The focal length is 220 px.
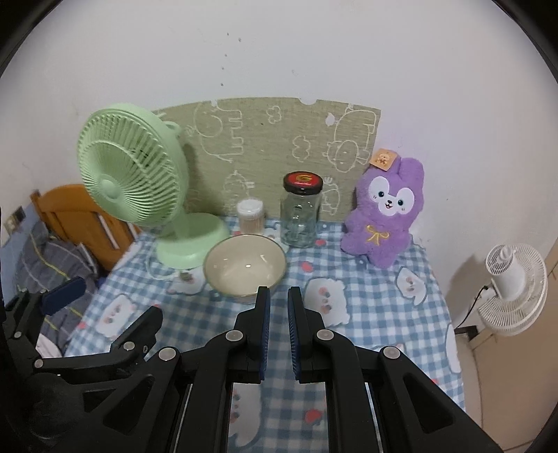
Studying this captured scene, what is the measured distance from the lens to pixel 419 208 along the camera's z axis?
334mm

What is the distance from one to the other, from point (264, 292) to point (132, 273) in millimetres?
401

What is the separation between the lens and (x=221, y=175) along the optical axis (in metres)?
0.452

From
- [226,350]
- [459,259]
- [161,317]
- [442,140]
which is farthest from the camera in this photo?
[459,259]

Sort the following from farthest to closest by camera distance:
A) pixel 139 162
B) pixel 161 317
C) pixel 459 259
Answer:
1. pixel 459 259
2. pixel 139 162
3. pixel 161 317

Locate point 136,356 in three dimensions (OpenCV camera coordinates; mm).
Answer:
(-73, 61, 82)

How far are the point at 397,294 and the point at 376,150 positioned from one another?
0.918 feet

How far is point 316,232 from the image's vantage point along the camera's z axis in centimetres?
42.1

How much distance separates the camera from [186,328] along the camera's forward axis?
0.298 meters

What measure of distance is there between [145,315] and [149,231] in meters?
0.443

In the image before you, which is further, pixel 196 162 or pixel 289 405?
pixel 196 162

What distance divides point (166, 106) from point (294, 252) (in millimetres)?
419

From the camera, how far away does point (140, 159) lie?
0.206m

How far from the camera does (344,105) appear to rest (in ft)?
1.058

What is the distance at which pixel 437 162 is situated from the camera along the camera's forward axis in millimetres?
348

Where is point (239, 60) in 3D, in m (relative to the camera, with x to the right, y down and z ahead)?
(-0.069, -0.327, 0.284)

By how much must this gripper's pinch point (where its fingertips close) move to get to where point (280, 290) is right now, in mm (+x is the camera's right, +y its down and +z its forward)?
(5, 50, 226)

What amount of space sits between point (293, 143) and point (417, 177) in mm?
248

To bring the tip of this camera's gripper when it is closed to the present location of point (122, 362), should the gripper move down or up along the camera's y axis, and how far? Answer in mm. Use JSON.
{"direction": "down", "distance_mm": 24}

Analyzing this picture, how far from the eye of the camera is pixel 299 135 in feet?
1.234

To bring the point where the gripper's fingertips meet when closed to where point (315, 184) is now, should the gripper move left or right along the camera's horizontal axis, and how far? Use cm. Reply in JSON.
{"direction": "right", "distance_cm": 6.4}

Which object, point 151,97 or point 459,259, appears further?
point 459,259

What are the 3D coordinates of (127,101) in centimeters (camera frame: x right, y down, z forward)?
(-35.1, -32.5, 33.2)

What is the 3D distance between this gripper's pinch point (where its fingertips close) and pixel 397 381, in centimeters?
9.0

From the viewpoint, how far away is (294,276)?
0.379m

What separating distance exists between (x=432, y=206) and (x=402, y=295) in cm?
25.1

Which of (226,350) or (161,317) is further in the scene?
(161,317)
